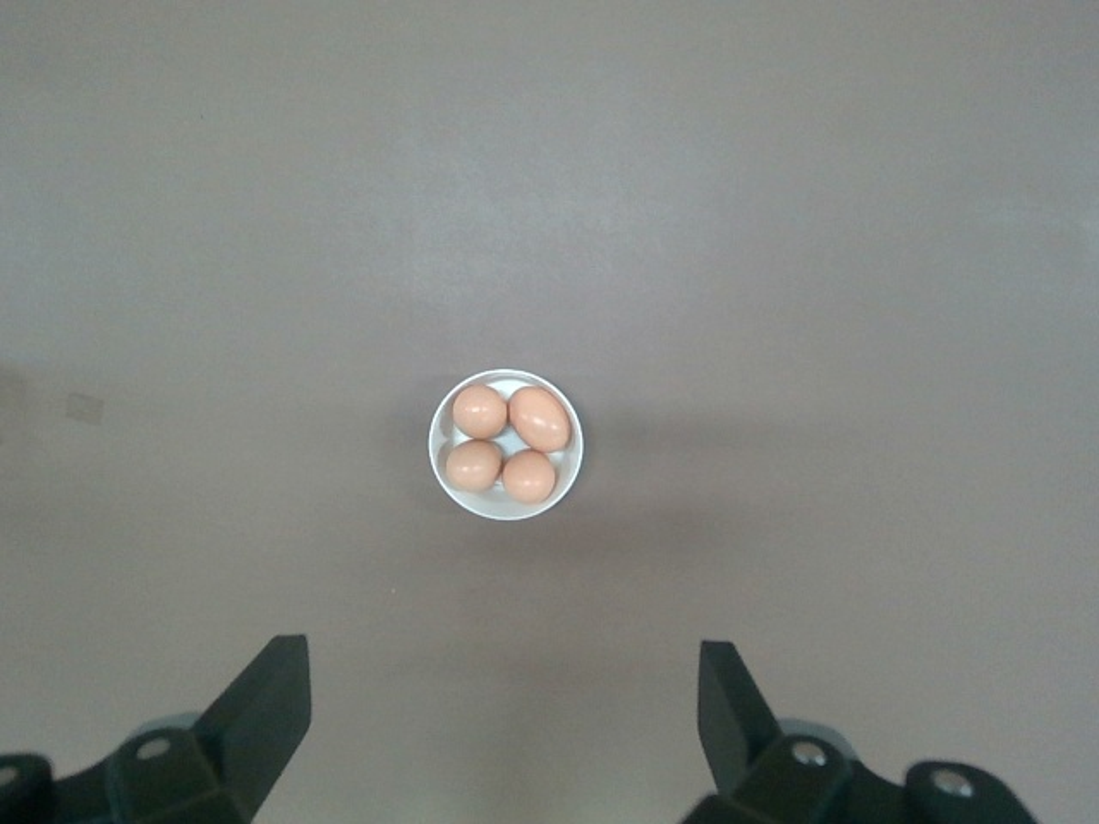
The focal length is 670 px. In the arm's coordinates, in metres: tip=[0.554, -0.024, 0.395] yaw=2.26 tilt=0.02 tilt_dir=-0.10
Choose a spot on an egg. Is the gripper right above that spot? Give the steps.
Egg: pixel (536, 412)
Where the gripper would land: (541, 433)
Error right in the image ≈ -0.003 m
Error up in the image ≈ 0.017 m
Image right, in the arm's axes = (cos(yaw), sin(yaw)) = (cos(2.26), sin(2.26)) = (-0.636, 0.772)
Image up, in the arm's axes = (-sin(yaw), cos(yaw)) = (-0.772, -0.636)
Move = error right × image right + error up × image up = -0.003 × (-0.636, 0.772) + 0.017 × (-0.772, -0.636) = (-0.011, -0.013) m
Goal = tip + move = (0.554, -0.024) + (-0.011, -0.013) = (0.543, -0.037) m
Length of the move = √((-0.011)² + (-0.013)²) = 0.017 m
Lined up (within 0.02 m)? 0.017 < 0.02, so yes
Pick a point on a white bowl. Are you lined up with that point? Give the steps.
White bowl: pixel (493, 505)
Where the gripper would land: (541, 433)
Error right in the image ≈ -0.039 m
Error up in the image ≈ -0.058 m
Image right, in the arm's axes = (cos(yaw), sin(yaw)) = (cos(2.26), sin(2.26)) = (-0.636, 0.772)
Image up, in the arm's axes = (-sin(yaw), cos(yaw)) = (-0.772, -0.636)
Move = error right × image right + error up × image up = -0.039 × (-0.636, 0.772) + (-0.058) × (-0.772, -0.636) = (0.070, 0.007) m
Goal = tip + move = (0.554, -0.024) + (0.070, 0.007) = (0.624, -0.017) m
Length of the move = √(0.070² + 0.007²) = 0.070 m
Lined up (within 0.02 m)? 0.070 ≥ 0.02, so no
